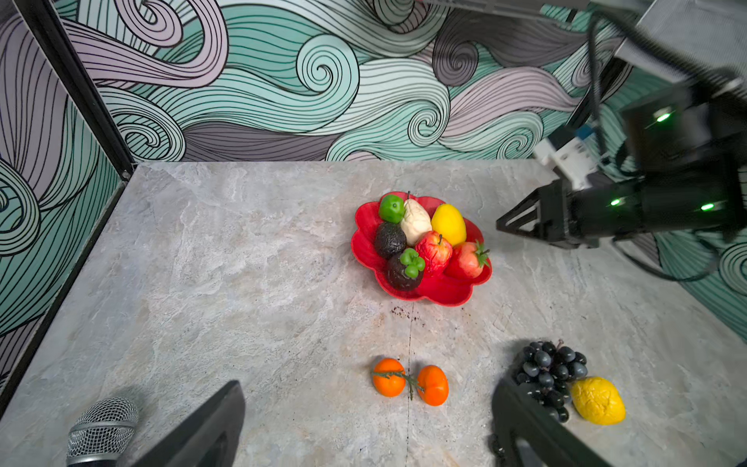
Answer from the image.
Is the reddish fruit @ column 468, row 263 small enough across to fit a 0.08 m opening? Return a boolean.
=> true
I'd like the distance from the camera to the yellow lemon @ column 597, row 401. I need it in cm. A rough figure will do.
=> 34 cm
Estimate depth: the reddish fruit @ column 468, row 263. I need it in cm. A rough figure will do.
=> 43 cm
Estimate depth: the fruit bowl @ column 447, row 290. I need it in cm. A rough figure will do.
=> 44 cm
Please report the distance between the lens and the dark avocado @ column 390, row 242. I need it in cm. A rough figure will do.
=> 46 cm
